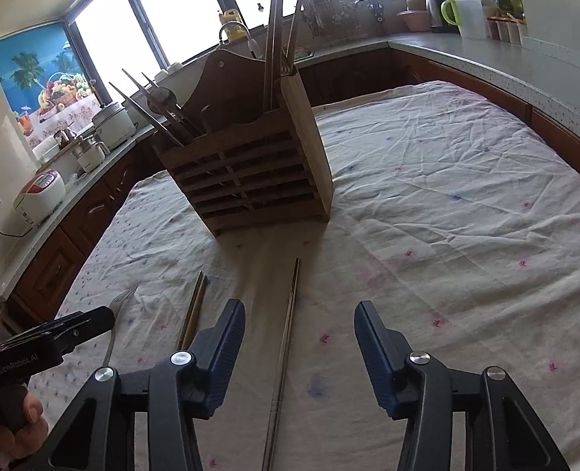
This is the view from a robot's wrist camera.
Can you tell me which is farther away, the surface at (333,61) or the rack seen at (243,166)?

The surface at (333,61)

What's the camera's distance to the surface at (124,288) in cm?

31 cm

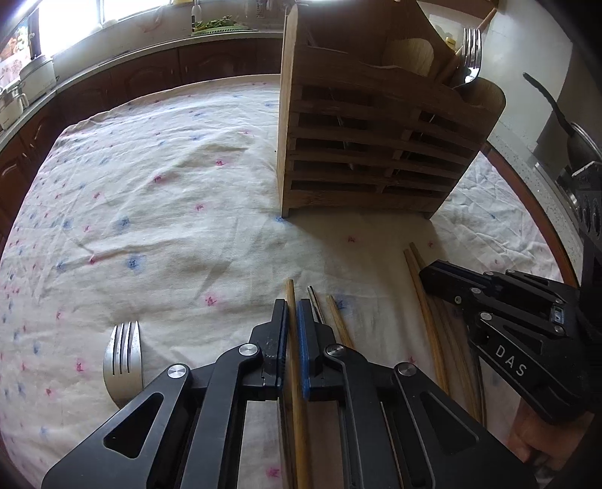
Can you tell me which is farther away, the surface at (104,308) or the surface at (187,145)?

The surface at (187,145)

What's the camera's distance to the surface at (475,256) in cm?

17 cm

